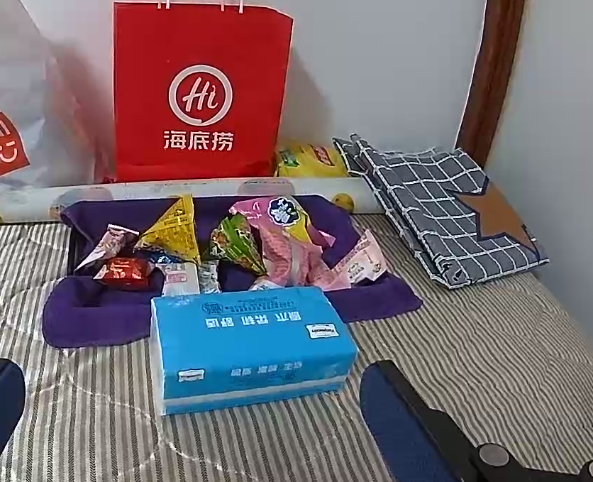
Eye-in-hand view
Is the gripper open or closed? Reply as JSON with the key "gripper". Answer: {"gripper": "open"}
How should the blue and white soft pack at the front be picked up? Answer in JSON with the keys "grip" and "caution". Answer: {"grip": "hold it gently by its two long sides", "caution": "do not squeeze hard, as the soft pack could be crushed or the wrapper torn"}
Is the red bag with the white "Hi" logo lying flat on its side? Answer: No, the red bag is standing upright.
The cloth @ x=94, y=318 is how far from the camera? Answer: 33.7 cm
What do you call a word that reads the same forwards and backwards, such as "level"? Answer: A palindrome
